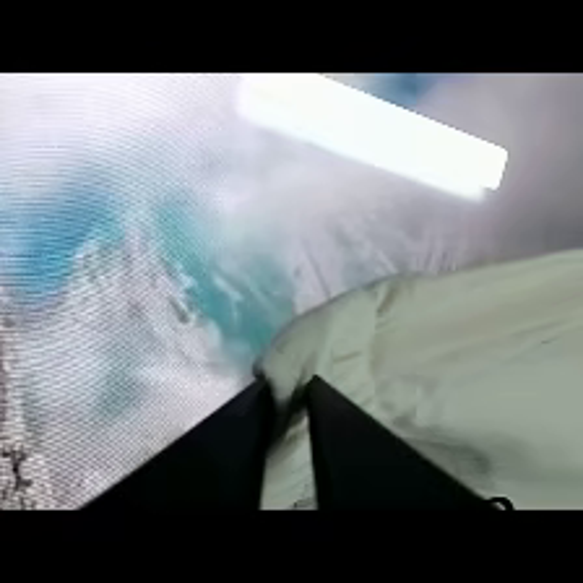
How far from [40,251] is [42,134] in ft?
0.146

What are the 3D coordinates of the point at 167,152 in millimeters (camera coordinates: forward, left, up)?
(251, 42, 60)

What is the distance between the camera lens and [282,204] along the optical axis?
266 millimetres

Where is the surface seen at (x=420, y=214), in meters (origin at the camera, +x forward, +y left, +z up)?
(0.285, -0.068, 0.040)

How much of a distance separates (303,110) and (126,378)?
0.134 m

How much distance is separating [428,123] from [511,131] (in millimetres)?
44

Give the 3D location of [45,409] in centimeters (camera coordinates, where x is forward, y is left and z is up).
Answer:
(24.7, 8.9, -4.3)

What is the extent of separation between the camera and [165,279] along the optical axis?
0.256m

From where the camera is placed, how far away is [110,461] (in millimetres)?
256

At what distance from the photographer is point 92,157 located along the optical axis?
24.3 centimetres

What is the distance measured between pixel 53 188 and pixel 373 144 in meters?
0.136

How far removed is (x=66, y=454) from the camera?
0.251 m

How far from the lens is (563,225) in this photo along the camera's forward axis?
0.308 meters

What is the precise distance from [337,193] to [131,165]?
0.088m

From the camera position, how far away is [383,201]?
27.9 centimetres

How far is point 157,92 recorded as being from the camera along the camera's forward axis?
0.247 m

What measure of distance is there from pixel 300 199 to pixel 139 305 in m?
0.082

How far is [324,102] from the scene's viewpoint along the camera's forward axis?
267 mm
